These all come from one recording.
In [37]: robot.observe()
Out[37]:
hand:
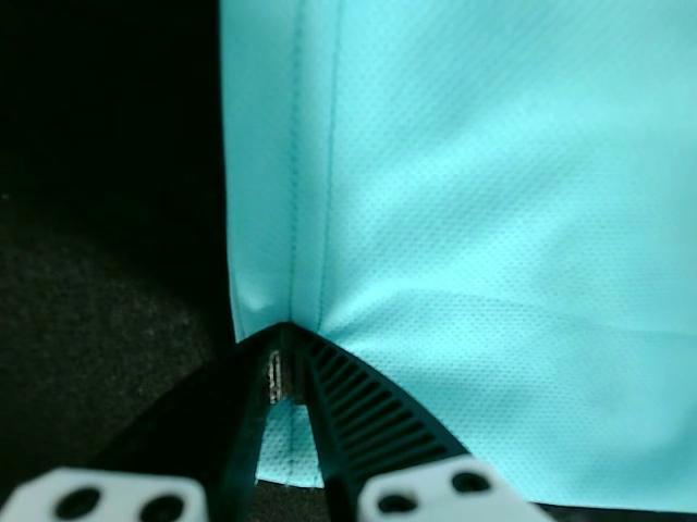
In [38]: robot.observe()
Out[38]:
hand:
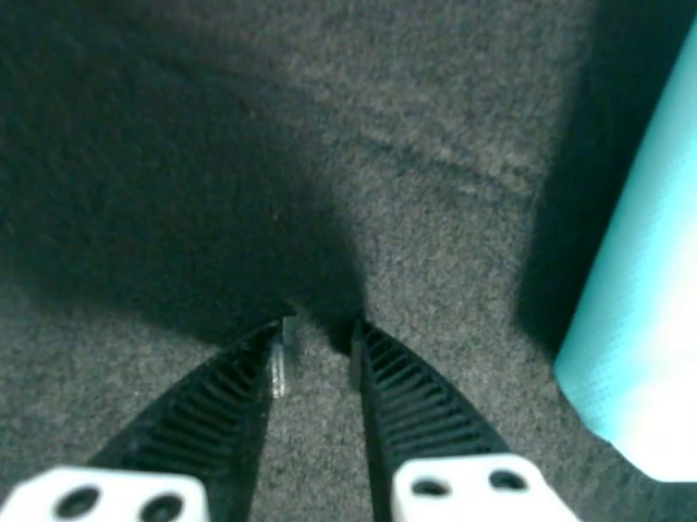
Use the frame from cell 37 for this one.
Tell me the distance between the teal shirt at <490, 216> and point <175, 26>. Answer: 9.3 cm
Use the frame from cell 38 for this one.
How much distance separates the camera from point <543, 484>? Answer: 7.6 cm
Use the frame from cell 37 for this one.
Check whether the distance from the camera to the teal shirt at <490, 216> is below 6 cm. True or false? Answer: False
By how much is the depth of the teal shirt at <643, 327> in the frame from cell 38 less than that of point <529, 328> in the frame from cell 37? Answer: 2.4 cm
